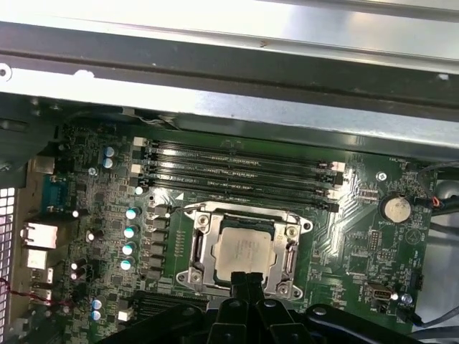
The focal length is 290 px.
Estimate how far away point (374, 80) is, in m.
0.073
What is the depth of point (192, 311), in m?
0.108
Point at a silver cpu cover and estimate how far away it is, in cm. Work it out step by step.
Position in the image: (237, 238)
Edges: (192, 245), (295, 258)
Size in pixels = sqrt((295 - 192)^2 + (258 - 245)^2) = 104 px
Actual size: about 8.1 cm
Depth = focal length * actual size / size in pixels = 290 * 8.1 / 104 = 22.6 cm
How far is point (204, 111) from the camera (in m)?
0.076
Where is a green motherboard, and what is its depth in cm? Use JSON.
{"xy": [362, 251], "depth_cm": 22.5}
